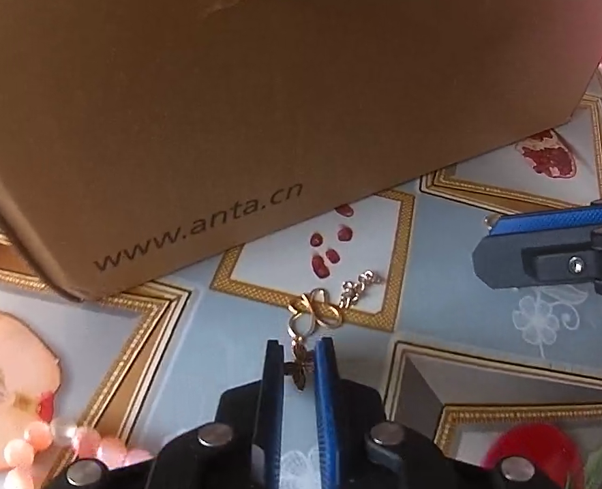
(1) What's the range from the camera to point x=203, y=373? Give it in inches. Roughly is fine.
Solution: Estimated at 5 inches.
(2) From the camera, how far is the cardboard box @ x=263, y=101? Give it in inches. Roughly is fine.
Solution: Approximately 4 inches.
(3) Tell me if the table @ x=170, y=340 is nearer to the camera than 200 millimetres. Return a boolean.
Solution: True
